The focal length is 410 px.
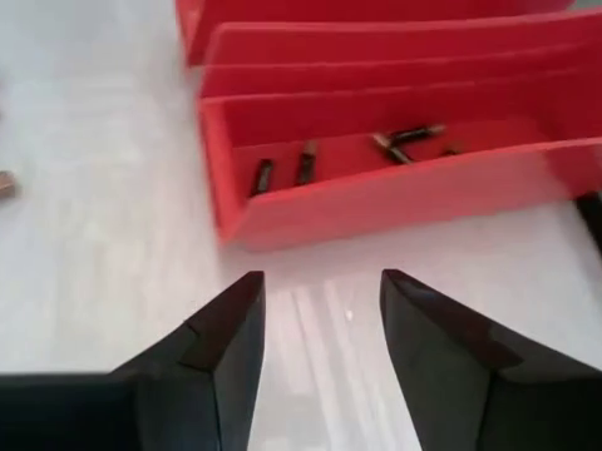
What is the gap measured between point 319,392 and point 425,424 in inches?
6.61

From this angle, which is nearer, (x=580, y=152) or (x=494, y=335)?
(x=494, y=335)

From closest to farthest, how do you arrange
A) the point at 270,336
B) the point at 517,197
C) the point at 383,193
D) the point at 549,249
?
the point at 383,193
the point at 270,336
the point at 517,197
the point at 549,249

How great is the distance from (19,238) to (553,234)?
36.9 cm

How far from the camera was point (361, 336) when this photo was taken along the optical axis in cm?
25.6

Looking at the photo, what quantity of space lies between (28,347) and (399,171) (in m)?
0.221

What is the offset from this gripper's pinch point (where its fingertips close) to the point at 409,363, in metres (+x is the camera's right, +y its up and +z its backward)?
(0.018, -0.012, 0.021)

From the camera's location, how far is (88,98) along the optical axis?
287mm

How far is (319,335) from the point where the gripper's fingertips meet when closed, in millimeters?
151

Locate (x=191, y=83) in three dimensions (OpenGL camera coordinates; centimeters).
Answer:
(-8.4, 10.9, -30.7)

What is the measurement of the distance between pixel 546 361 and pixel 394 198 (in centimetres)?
16.0

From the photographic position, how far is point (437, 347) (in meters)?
0.076

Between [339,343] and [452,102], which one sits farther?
[452,102]

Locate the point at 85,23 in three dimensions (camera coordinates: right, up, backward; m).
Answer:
(-0.171, 0.161, -0.312)

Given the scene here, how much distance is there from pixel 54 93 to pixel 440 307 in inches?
12.15

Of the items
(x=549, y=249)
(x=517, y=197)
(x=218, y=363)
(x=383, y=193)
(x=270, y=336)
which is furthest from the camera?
(x=549, y=249)

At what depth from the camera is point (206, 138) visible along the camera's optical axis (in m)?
0.239

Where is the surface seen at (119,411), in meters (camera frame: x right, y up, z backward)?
(-0.015, -0.016, -0.034)

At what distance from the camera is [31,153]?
0.264m

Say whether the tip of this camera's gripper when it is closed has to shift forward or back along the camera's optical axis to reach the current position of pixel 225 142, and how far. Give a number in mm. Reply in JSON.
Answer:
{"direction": "forward", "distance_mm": 124}

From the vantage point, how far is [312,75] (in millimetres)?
243

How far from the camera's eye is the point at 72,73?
0.959 feet

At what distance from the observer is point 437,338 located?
0.249 feet

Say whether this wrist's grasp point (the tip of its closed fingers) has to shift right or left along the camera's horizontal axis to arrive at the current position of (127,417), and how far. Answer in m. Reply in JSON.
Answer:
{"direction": "left", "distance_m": 0.020}

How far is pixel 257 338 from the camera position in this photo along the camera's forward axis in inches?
3.61

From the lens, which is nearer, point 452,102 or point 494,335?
point 494,335

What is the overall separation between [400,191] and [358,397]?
0.125 meters
